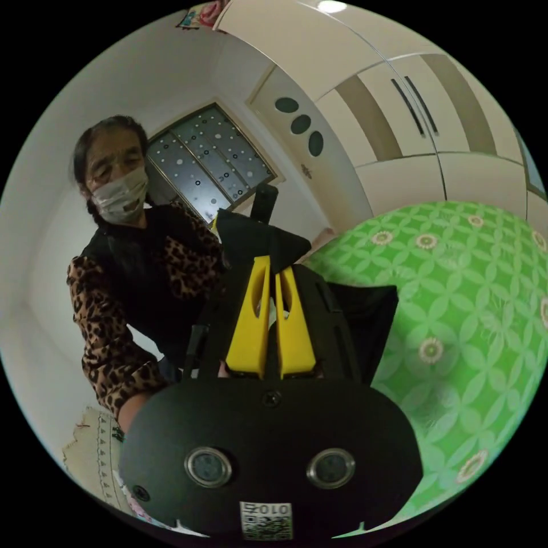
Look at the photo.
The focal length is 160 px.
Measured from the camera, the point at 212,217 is 1.751 m away.
